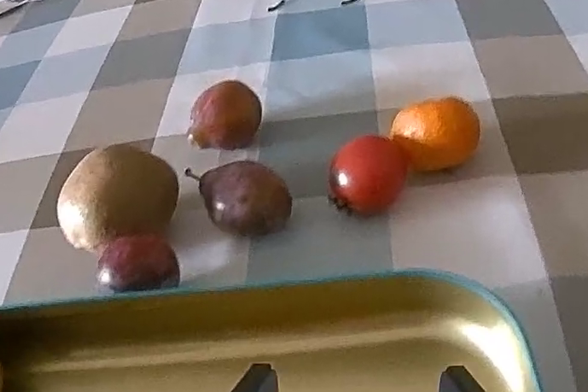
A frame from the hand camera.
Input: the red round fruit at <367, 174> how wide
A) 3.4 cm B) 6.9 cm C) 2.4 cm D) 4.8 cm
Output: A
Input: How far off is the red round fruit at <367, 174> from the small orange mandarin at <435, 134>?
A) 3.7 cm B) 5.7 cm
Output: A
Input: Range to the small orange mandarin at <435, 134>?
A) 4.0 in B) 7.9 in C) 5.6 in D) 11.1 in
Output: D
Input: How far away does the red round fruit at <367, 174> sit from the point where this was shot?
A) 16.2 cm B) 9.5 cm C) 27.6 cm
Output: C
